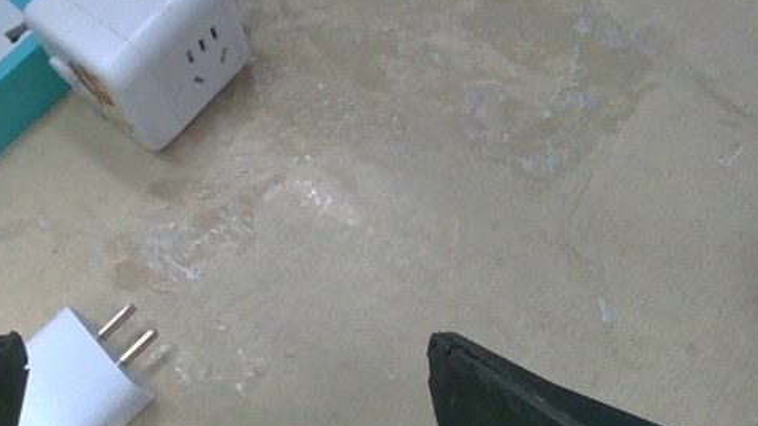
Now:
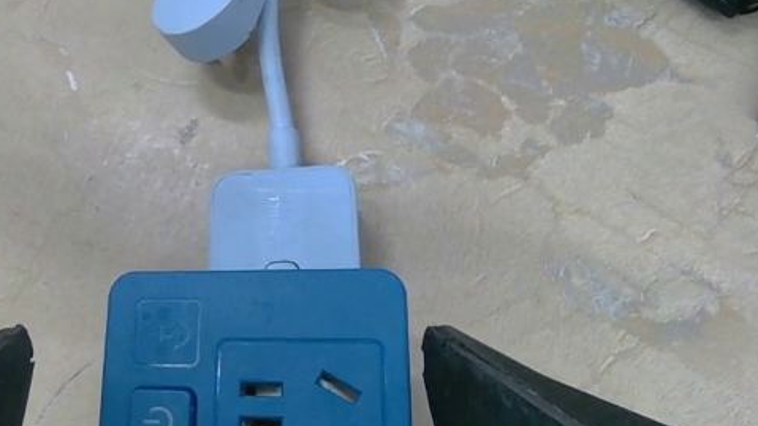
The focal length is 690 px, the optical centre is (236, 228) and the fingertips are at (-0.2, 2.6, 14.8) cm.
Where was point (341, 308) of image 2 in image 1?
out of view
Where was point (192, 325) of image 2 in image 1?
out of view
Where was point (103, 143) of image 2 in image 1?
[642, 405]
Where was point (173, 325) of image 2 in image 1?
out of view
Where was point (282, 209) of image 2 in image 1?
out of view
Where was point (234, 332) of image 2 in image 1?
out of view
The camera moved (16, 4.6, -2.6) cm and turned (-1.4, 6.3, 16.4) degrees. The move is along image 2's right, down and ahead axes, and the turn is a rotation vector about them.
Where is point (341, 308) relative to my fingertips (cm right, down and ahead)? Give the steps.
Match in image 1: out of view, so can't triangulate
Estimated depth ≈ 12.9 cm
Right of the camera = (x − centre x) × depth / focal length = (341 − 236) × 12.9 / 690 = 2.0 cm
Down from the camera = (y − centre y) × depth / focal length = (308 − 228) × 12.9 / 690 = 1.5 cm
Offset = (right, down, depth) − fingertips = (2.0, 1.5, 12.9) − (-0.2, 2.6, 14.8) = (2.2, -1.1, -1.9) cm
Is that point where the fingertips would close? no
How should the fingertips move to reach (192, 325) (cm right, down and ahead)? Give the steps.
Match in image 1: out of view, so can't triangulate
Estimated depth ≈ 13.3 cm
Right of the camera = (x − centre x) × depth / focal length = (192 − 236) × 13.3 / 690 = -0.8 cm
Down from the camera = (y − centre y) × depth / focal length = (325 − 228) × 13.3 / 690 = 1.9 cm
Offset = (right, down, depth) − fingertips = (-0.8, 1.9, 13.3) − (-0.2, 2.6, 14.8) = (-0.6, -0.7, -1.5) cm
Is that point where the fingertips would close? maybe
